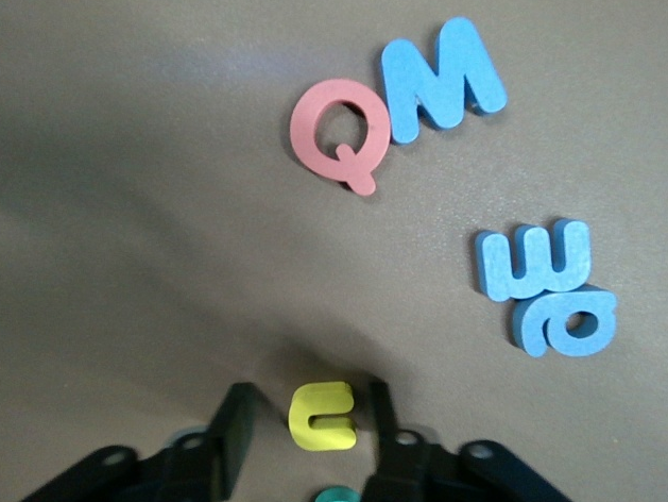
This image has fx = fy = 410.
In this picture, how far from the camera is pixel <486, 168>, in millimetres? Depth: 142 millimetres.
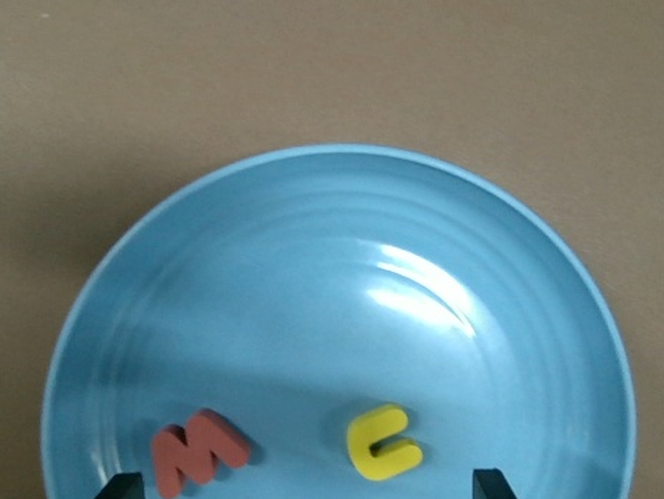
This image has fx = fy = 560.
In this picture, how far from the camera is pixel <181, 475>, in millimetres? Depth: 196 millimetres.
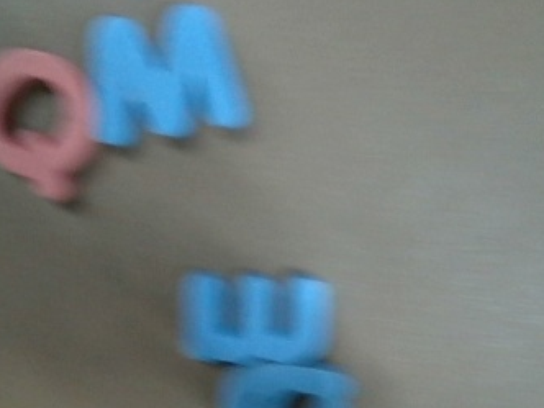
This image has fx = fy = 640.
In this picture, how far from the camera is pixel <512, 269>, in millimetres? Depth: 180 millimetres.
